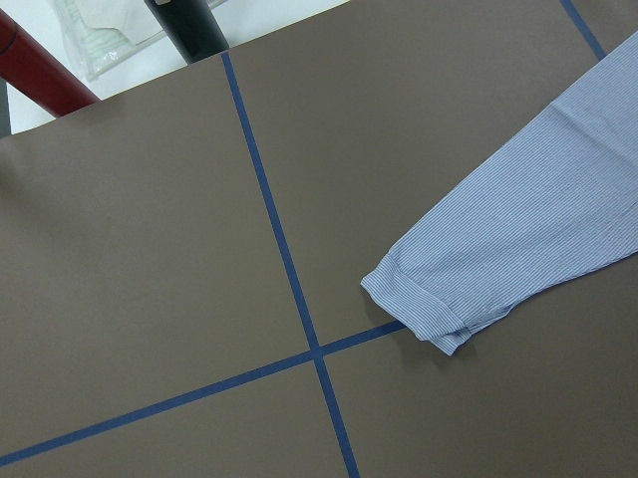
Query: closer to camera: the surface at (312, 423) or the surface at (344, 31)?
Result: The surface at (312, 423) is closer to the camera.
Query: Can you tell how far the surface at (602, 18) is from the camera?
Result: Around 520 millimeters.
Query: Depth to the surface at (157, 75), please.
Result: Depth: 719 millimeters.
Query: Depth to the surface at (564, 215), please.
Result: Somewhere near 466 millimeters.
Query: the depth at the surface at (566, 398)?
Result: 421 millimeters from the camera.
